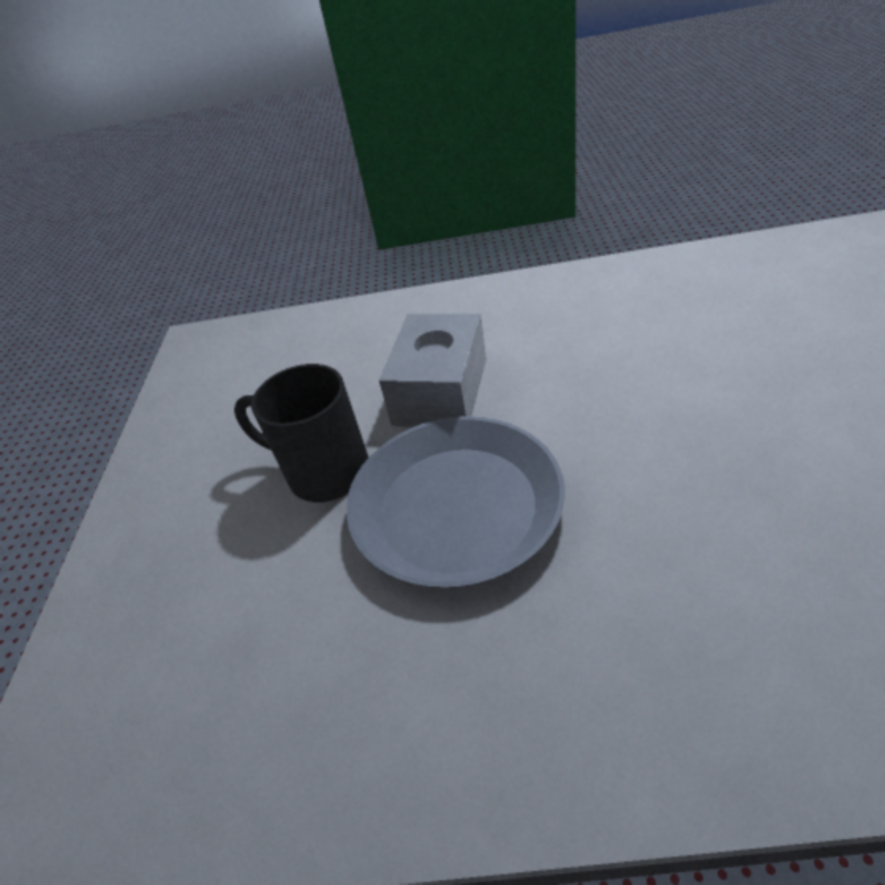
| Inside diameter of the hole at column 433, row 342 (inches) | 1.4 |
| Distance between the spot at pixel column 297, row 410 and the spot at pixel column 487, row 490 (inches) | 7.0 |
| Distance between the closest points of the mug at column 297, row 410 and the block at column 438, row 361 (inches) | 1.4 |
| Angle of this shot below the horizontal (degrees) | 44 |
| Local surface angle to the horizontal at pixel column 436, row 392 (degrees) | 90 |
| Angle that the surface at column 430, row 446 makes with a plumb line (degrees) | 48 |
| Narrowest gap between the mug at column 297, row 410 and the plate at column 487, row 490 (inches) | 0.2 |
